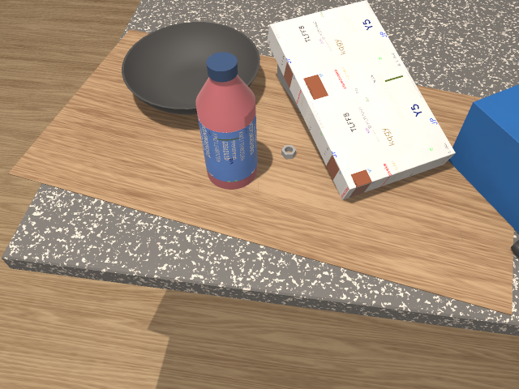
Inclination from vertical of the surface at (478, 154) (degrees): 0
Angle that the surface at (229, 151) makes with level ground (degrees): 90
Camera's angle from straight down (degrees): 37
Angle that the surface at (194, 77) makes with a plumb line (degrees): 90
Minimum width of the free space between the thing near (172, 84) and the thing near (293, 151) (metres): 0.089
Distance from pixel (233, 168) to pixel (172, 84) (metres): 0.215
